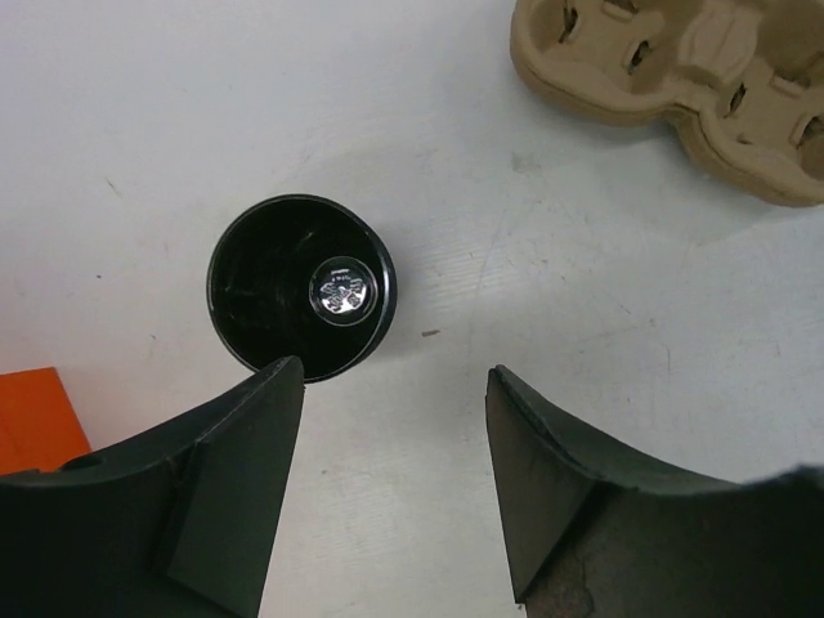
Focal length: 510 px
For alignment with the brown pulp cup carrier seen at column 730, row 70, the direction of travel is right.
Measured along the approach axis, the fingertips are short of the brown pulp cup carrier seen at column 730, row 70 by 18.7 centimeters.
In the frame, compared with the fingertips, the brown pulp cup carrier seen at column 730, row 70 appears higher.
